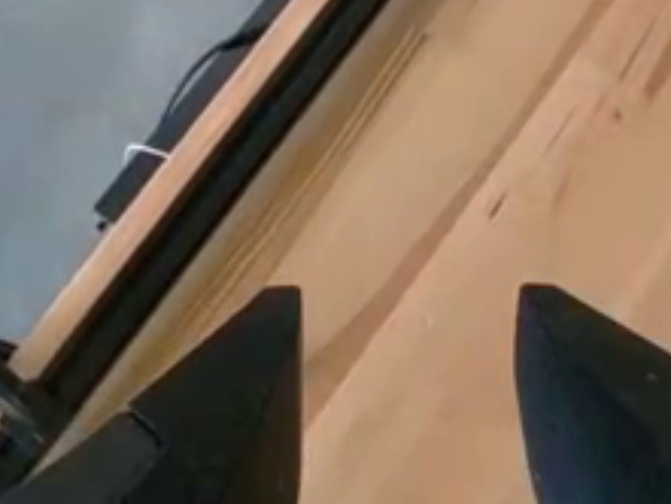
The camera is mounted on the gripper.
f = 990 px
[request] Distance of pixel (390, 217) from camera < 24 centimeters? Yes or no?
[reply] no
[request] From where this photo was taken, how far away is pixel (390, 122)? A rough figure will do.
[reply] 49 centimeters
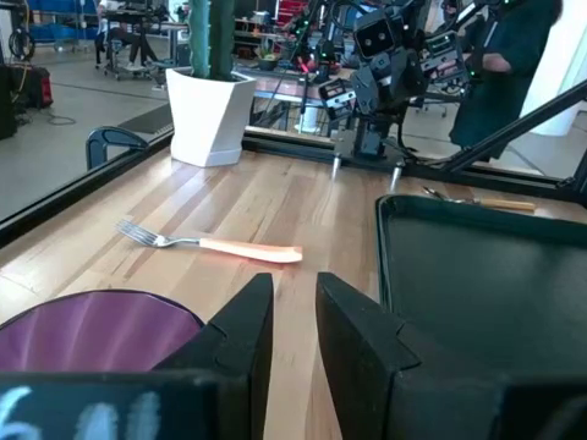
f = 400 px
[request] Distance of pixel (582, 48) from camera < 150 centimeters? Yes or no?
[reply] no
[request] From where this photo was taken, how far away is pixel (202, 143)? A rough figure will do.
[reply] 64 centimeters
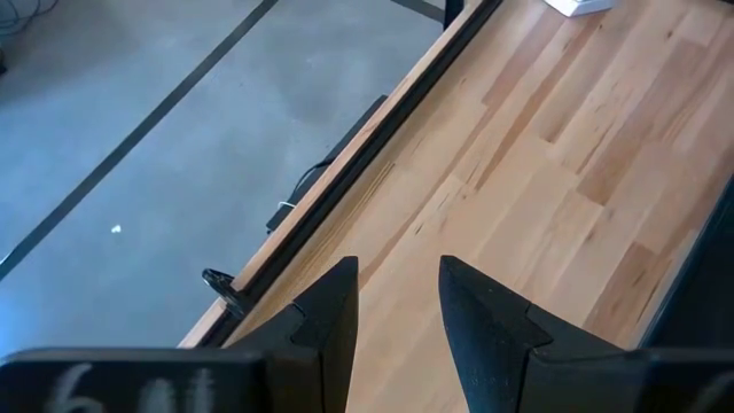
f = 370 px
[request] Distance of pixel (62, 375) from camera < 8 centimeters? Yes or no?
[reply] yes
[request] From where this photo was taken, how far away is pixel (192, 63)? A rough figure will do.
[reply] 182 centimeters
